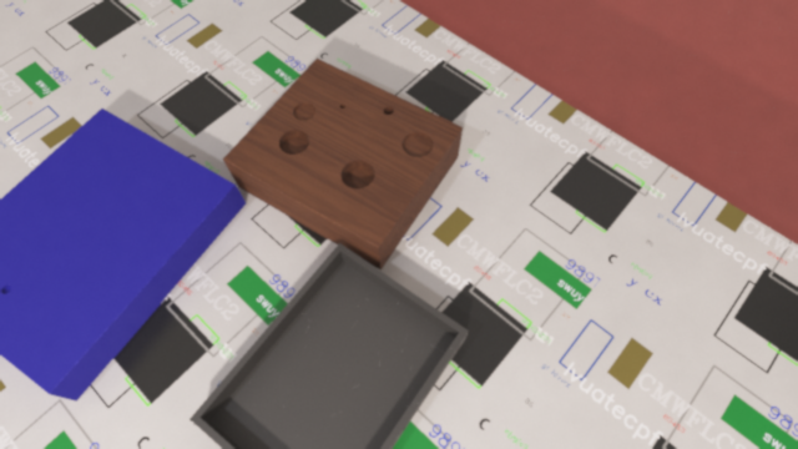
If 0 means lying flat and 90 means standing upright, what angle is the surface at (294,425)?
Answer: 0°
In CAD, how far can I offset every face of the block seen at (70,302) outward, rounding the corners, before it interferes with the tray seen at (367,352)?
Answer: 3.2 inches
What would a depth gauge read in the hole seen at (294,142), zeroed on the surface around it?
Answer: 0.4 inches
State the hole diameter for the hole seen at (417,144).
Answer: 0.9 inches
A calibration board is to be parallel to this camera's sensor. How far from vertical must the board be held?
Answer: 63°
